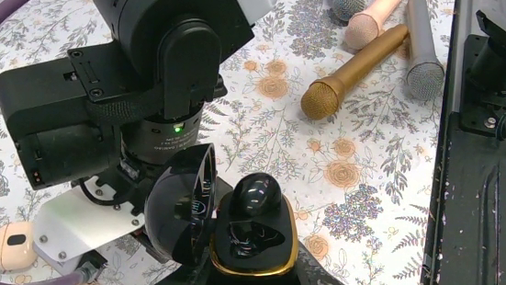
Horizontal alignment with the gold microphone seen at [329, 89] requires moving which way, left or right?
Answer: right
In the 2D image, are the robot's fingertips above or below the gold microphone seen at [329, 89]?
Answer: below
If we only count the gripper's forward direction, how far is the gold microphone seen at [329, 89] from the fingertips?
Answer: roughly 34.7 centimetres
